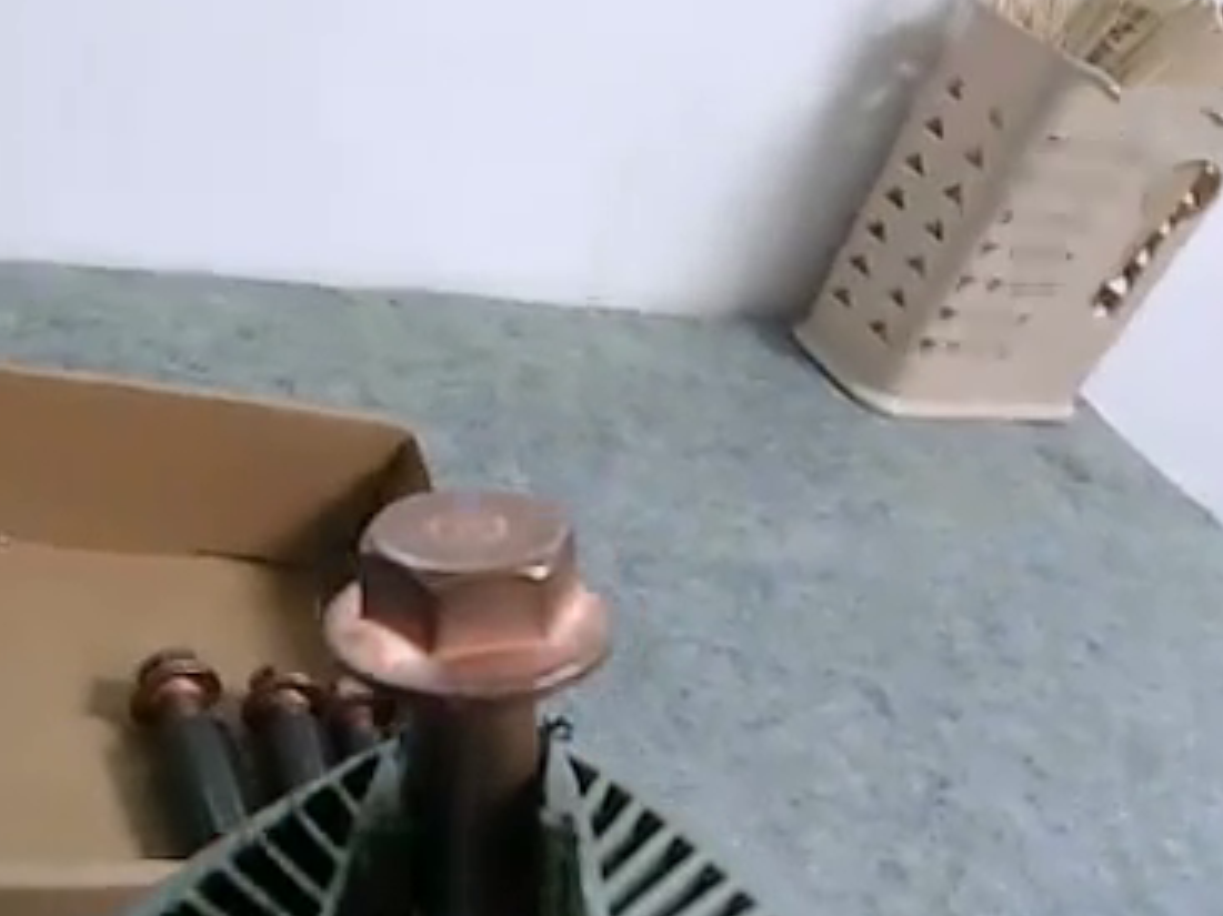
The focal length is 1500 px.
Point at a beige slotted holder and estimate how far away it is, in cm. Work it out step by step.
Pixel: (1038, 191)
Endpoints: (918, 414), (1108, 82)
Size in pixels = sqrt((1108 - 918)^2 + (414 - 82)^2) = 383 px
True size ≈ 15.6 cm
Distance = focal length * true size / size in pixels = 1500 * 15.6 / 383 = 61.1 cm
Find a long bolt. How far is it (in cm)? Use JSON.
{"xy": [468, 617], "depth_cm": 10.4}
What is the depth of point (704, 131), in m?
0.606
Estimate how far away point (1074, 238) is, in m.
0.657
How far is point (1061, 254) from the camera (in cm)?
66.2
